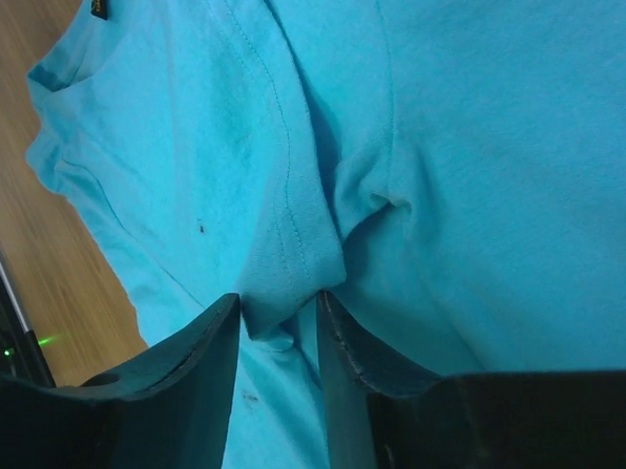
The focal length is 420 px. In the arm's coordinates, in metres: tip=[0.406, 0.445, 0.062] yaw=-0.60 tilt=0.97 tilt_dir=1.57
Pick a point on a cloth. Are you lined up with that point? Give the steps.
Cloth: at (410, 154)
Going straight down, the gripper lands at: (277, 301)
Offset right in the picture ≈ 0.045 m
Offset up in the picture ≈ 0.049 m
Picture right, in the arm's axes = (cos(yaw), sin(yaw)) = (cos(-0.60), sin(-0.60)) = (0.825, -0.565)
Picture up, in the arm's axes = (-sin(yaw), cos(yaw)) = (0.565, 0.825)
Move = offset right · picture right + offset up · picture up = 0.045 · (0.825, -0.565) + 0.049 · (0.565, 0.825) = (0.065, 0.015) m
Goal = tip + move = (0.406, 0.445) + (0.065, 0.015) = (0.471, 0.460) m
Distance to move = √(0.065² + 0.015²) = 0.067 m
Lined up (within 0.02 m)? 0.067 ≥ 0.02, so no
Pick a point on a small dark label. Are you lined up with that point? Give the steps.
Small dark label: at (99, 11)
Going straight down, the gripper lands at: (277, 301)
Offset right in the picture ≈ -0.126 m
Offset up in the picture ≈ 0.137 m
Picture right, in the arm's axes = (cos(yaw), sin(yaw)) = (cos(-0.60), sin(-0.60)) = (0.825, -0.565)
Picture up, in the arm's axes = (-sin(yaw), cos(yaw)) = (0.565, 0.825)
Move = offset right · picture right + offset up · picture up = -0.126 · (0.825, -0.565) + 0.137 · (0.565, 0.825) = (-0.027, 0.184) m
Goal = tip + move = (0.406, 0.445) + (-0.027, 0.184) = (0.379, 0.629) m
Distance to move = √((-0.027)² + 0.184²) = 0.186 m
Lined up (within 0.02 m)? 0.186 ≥ 0.02, so no
